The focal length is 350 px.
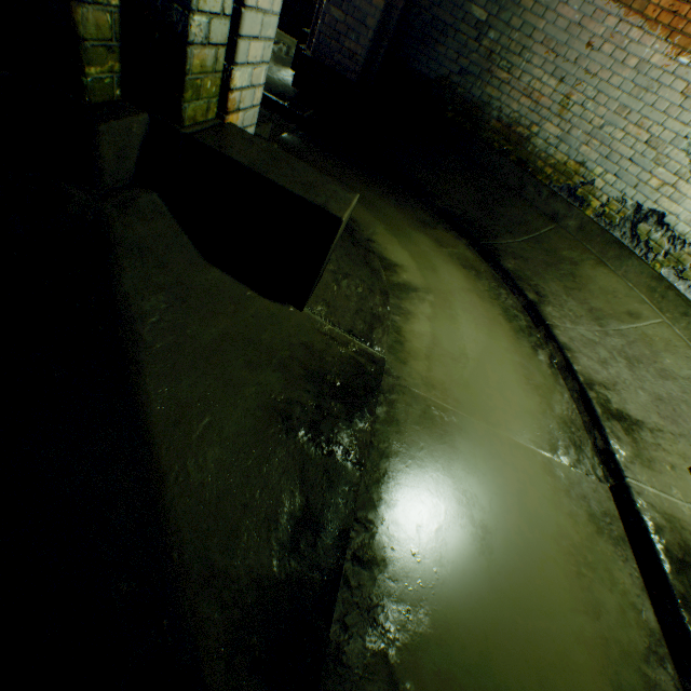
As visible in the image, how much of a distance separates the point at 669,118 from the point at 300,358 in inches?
190

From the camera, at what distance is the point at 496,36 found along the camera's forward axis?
429 centimetres

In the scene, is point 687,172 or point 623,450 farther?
point 687,172

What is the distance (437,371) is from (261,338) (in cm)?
119

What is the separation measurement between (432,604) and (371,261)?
2.01 m

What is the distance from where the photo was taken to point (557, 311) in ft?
11.1

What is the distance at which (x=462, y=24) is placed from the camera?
4344 mm

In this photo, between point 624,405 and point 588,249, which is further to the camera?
point 588,249

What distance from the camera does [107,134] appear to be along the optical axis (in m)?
1.19

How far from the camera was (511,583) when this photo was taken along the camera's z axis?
147 cm

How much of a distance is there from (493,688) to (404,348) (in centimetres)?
156

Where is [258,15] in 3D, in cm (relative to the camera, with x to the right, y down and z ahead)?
(-35, -134, 141)

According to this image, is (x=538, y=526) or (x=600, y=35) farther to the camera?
(x=600, y=35)

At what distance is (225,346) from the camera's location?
1403 mm

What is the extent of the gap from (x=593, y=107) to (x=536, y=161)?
2.44ft

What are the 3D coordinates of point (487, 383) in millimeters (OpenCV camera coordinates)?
(965, 260, 2348)

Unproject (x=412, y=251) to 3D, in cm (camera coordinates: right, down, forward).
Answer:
(64, -89, 325)

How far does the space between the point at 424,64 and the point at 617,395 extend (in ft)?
15.7

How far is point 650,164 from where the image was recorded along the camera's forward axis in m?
3.79

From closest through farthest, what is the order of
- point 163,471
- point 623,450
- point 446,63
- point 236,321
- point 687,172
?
1. point 163,471
2. point 236,321
3. point 623,450
4. point 687,172
5. point 446,63

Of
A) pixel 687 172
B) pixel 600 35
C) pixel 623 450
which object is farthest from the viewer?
pixel 600 35

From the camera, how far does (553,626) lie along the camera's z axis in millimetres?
1421

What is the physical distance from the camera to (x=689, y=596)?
1661mm
